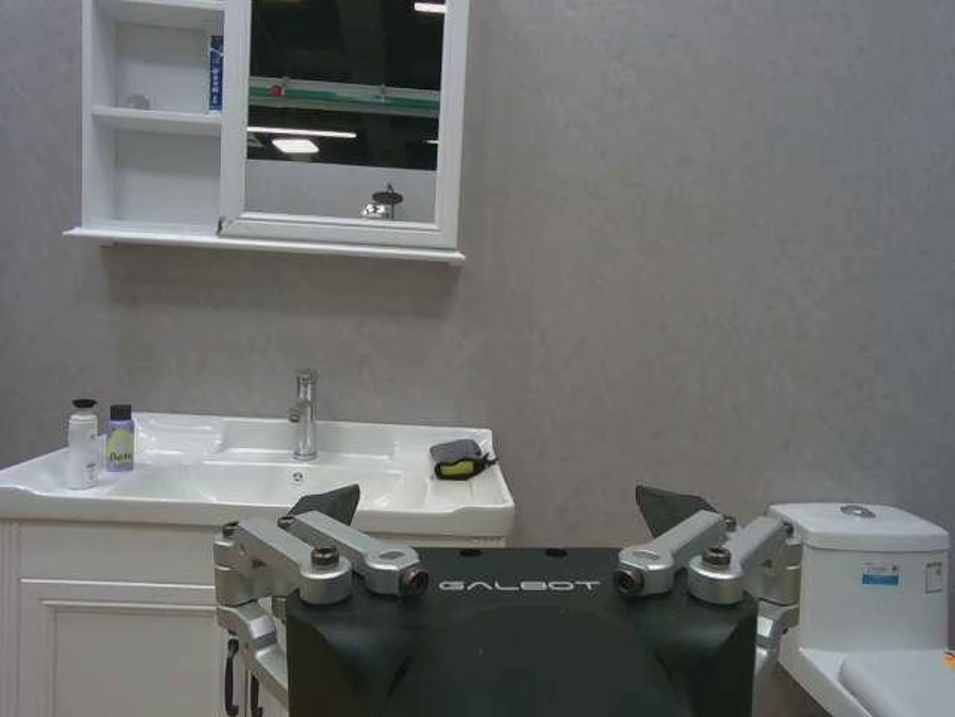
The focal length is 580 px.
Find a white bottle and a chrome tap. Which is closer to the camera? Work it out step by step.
White bottle: at (84, 426), depth ≈ 93.3 cm
Chrome tap: at (303, 411), depth ≈ 120.7 cm
Depths: 93.3 < 120.7
Closer: white bottle
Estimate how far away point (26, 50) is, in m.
1.203
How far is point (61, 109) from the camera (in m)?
1.216
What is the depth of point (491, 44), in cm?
124.6
